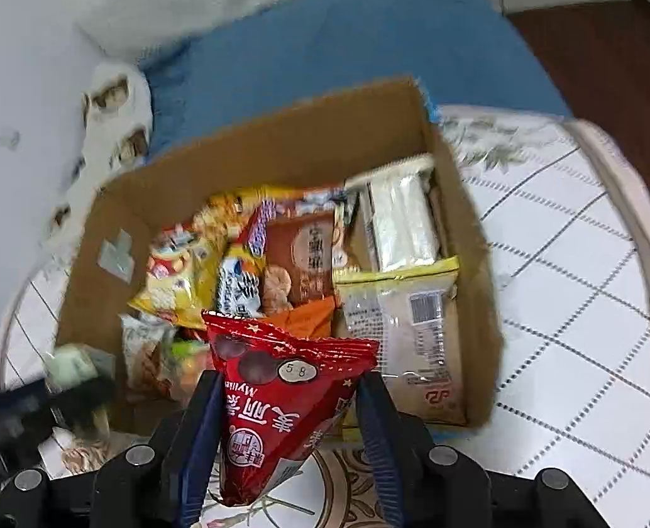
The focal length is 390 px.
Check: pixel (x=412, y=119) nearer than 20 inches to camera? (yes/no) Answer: Yes
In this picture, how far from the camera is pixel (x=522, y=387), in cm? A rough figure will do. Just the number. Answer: 23
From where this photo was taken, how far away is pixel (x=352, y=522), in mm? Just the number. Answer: 236
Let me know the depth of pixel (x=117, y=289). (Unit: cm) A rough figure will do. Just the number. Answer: 36
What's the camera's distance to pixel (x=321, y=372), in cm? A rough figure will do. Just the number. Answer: 11
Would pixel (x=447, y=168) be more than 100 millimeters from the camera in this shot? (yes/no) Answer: Yes
